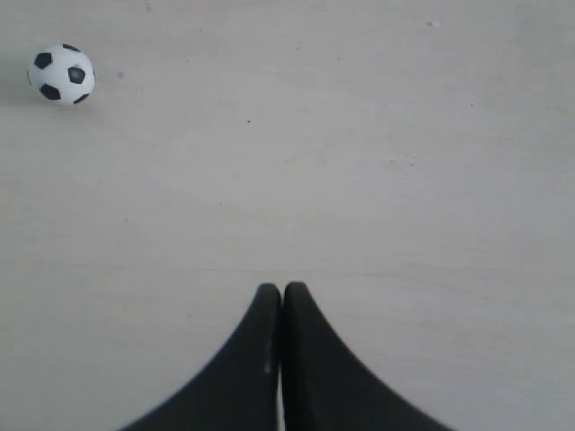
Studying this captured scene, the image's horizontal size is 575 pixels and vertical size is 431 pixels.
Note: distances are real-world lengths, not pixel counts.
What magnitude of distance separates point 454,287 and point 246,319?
18.8 centimetres

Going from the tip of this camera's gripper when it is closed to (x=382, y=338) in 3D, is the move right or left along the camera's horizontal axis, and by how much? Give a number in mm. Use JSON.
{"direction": "right", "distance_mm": 53}

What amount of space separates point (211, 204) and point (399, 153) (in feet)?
0.386

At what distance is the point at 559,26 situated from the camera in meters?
0.291

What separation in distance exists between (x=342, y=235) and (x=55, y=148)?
182mm

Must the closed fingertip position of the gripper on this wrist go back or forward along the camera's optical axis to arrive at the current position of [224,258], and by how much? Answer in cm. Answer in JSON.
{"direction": "forward", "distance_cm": 13.5}

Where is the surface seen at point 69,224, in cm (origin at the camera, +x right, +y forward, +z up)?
(-12.7, 26.1, -1.6)

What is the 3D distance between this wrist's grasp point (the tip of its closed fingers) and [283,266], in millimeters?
134

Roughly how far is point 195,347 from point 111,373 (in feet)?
0.152

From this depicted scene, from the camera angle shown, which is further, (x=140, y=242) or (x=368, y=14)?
(x=368, y=14)

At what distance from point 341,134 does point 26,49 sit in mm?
212

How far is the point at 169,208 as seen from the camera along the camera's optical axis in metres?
0.263

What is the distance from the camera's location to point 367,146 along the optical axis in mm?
272

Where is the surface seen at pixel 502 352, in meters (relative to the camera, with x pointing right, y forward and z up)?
(0.117, 0.242, -0.084)

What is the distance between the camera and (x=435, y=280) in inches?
9.90

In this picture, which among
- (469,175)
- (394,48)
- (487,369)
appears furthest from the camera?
(394,48)

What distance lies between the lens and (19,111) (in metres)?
0.280

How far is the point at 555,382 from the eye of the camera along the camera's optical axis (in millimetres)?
238

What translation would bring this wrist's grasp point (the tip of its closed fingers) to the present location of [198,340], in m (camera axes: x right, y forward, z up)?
(-0.048, 0.124, -0.047)

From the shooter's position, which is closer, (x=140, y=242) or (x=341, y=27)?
(x=140, y=242)

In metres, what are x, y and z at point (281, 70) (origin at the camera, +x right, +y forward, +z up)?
(-0.003, 0.285, 0.082)

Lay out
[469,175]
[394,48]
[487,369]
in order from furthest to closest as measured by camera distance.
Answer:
[394,48] > [469,175] > [487,369]

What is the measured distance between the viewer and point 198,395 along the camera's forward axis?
0.067 m

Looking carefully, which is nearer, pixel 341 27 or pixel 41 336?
pixel 41 336

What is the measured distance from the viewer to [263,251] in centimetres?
25.6

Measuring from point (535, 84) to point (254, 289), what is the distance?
8.48 inches

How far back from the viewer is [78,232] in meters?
0.260
